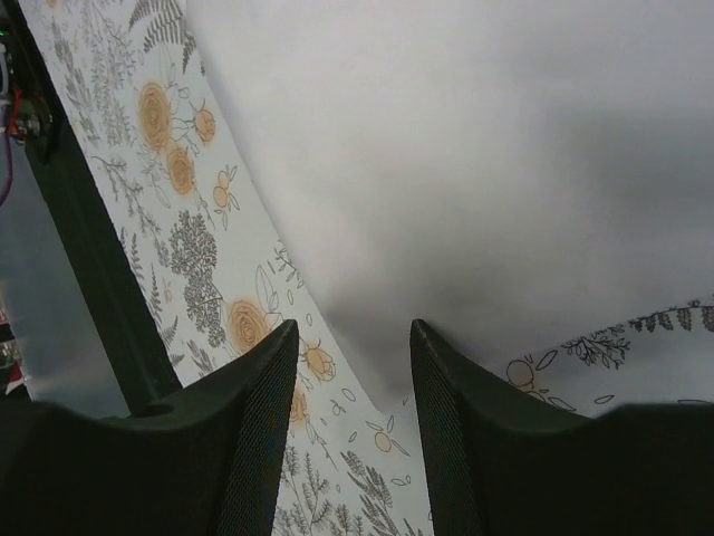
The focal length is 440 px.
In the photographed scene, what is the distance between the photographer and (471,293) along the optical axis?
147mm

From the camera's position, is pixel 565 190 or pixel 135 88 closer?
pixel 565 190

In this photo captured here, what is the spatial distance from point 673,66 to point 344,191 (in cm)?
10.5

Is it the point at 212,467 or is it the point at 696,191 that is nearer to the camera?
the point at 212,467

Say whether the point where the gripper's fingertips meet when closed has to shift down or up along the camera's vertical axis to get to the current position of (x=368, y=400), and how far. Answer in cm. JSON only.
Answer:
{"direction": "down", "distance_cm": 3.7}

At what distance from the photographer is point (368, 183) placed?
0.526 feet

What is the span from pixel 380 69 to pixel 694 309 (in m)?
0.117

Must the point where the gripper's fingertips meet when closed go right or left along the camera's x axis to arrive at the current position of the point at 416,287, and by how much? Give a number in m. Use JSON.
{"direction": "right", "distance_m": 0.023}

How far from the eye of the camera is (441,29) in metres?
0.134

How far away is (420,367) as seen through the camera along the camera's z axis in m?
0.125

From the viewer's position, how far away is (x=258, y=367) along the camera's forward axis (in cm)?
9.9

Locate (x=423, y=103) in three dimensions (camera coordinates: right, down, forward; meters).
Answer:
(0.021, -0.055, 0.142)

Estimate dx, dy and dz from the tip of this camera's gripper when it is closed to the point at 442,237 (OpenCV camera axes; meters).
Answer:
(0.030, -0.031, -0.002)

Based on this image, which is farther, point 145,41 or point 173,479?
point 145,41

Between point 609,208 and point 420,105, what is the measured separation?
0.066m

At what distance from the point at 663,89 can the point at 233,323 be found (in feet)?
0.726

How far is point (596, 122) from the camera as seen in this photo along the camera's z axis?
11.4 centimetres

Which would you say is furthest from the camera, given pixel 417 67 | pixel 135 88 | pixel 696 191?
pixel 135 88

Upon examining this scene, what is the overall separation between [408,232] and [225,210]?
12.3 cm

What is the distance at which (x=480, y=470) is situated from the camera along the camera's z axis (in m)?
0.064

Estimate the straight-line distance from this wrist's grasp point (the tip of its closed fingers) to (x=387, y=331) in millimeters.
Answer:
27

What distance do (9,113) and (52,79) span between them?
94 mm

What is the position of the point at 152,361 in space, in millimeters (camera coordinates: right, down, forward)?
(-162, 70, 345)

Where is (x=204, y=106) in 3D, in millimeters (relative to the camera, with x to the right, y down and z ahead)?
(-81, -88, 231)

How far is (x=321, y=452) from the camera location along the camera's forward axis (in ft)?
0.736

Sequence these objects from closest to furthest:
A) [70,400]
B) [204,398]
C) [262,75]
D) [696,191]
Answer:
1. [204,398]
2. [696,191]
3. [262,75]
4. [70,400]

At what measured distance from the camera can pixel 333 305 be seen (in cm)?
18.6
